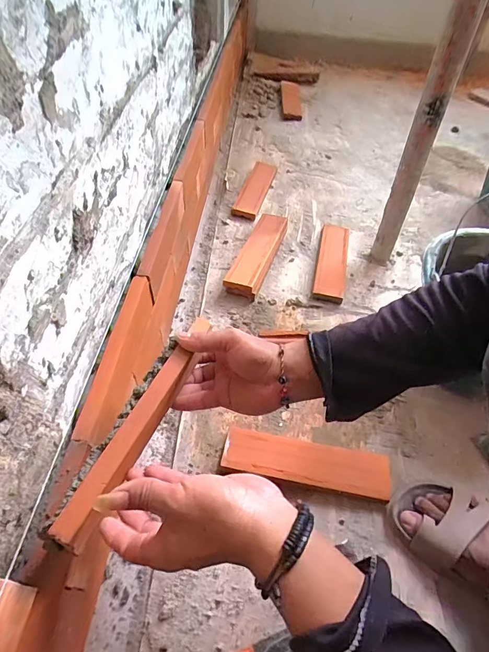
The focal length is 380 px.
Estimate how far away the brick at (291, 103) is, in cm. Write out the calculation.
Edges: (289, 81), (292, 120)
Physical size ≈ 12.6 cm
Size in the image = sqrt((292 - 289)^2 + (120 - 81)^2) = 39 px
Distance from the camera = focal length * physical size / size in the image = 380 * 12.6 / 39 = 122.8 cm
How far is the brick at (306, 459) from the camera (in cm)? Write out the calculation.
Edges: (224, 446), (391, 480)
Physical size ≈ 24.0 cm
Size in the image = sqrt((391 - 224)^2 + (480 - 446)^2) = 170 px
Distance from the camera = focal length * physical size / size in the image = 380 * 24.0 / 170 = 53.6 cm
